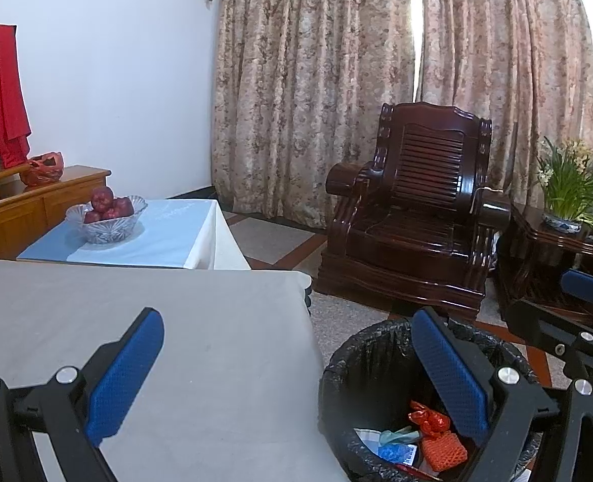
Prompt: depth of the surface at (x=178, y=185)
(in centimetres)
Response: 250.5cm.

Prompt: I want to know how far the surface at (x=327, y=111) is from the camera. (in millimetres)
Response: 2089mm.

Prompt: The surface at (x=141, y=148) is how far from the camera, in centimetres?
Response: 205.4cm.

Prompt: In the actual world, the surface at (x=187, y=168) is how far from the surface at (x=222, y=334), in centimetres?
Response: 236.2cm.

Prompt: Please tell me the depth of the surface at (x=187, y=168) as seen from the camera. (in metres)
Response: 2.566m.

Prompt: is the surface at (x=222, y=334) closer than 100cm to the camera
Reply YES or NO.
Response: YES.

